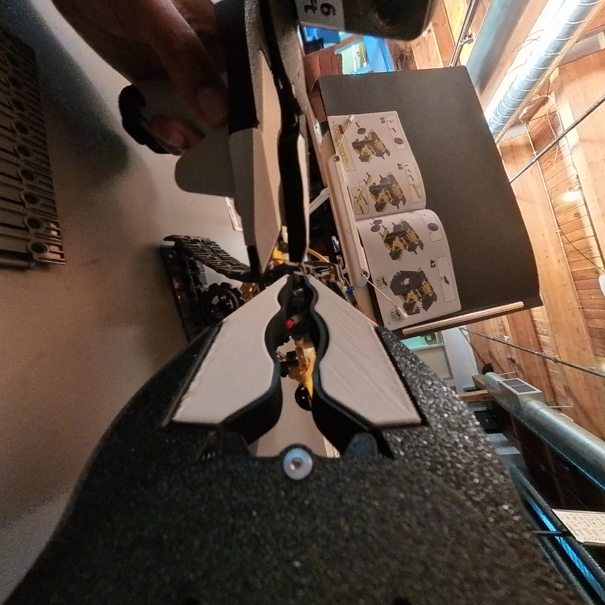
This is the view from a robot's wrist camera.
The distance from the camera to the point at [329, 225] is 1.86 m.
From the point at [419, 231] to the point at [329, 225] it is 1.54 m.
Measured point to point, the point at [475, 10] and the point at [552, 239] are 3.32 m apart.
In the depth comparison of the point at [570, 341] and the point at [176, 324], the closer one is the point at [176, 324].
Of the point at [86, 244] and the point at [475, 10], the shallower in depth is the point at [86, 244].
Checking the point at [419, 231] against the point at [552, 239], the farther from the camera turns out to be the point at [552, 239].
